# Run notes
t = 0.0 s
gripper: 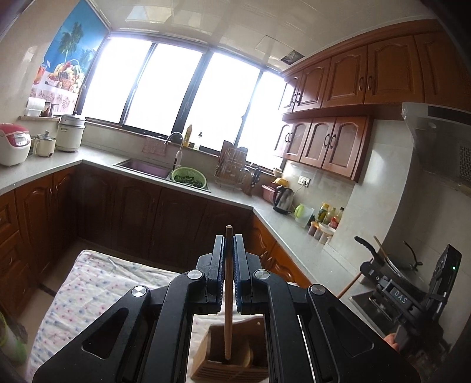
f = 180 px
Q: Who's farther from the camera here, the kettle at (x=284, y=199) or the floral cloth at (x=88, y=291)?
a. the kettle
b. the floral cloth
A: a
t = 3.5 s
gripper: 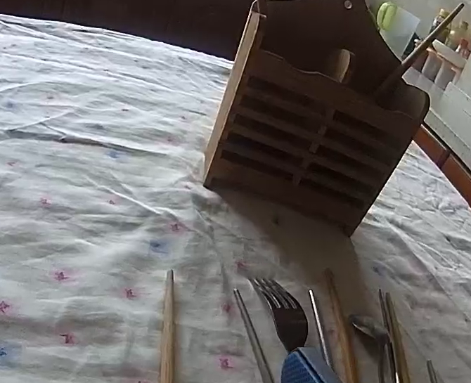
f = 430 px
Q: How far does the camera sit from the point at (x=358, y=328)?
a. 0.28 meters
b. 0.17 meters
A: a
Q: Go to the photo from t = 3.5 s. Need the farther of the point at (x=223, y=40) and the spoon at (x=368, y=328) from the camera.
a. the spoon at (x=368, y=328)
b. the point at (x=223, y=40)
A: b
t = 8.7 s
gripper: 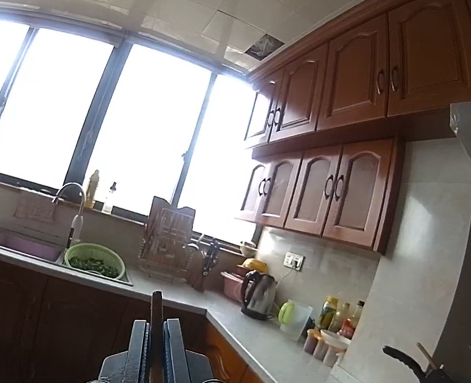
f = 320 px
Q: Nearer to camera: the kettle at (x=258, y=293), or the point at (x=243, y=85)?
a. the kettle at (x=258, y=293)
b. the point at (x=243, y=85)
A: a
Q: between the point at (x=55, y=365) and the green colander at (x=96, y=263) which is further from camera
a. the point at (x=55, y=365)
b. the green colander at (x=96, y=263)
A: b
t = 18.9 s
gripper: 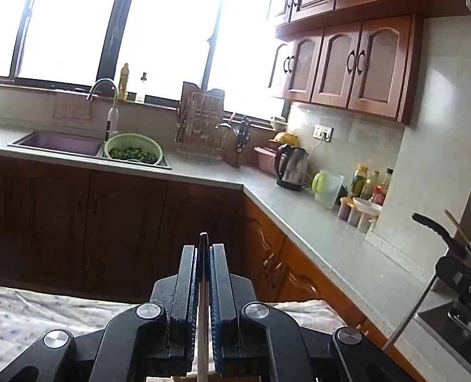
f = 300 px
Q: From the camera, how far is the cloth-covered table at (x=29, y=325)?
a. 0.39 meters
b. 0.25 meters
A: a
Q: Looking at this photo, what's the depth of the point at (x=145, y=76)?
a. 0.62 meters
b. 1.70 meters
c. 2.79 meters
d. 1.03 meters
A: b
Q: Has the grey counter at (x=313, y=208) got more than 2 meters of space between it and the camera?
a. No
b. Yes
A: a
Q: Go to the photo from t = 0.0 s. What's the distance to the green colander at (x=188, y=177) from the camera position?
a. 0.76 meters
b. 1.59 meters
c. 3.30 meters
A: b
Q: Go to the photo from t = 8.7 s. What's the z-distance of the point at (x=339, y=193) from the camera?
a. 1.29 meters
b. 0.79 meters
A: a
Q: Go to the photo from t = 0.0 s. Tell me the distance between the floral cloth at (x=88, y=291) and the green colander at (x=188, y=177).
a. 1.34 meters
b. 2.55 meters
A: a
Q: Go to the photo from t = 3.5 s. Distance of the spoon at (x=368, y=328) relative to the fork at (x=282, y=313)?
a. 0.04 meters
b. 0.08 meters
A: b
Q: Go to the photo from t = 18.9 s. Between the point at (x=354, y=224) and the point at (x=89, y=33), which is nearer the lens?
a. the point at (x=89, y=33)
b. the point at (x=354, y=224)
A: b
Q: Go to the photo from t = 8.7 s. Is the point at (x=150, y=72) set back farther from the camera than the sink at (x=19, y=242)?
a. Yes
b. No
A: a
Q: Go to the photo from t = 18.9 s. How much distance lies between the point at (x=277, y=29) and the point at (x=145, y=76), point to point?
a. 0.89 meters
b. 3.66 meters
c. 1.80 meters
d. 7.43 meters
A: a
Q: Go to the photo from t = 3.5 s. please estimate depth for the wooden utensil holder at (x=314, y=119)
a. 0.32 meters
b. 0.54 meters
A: a
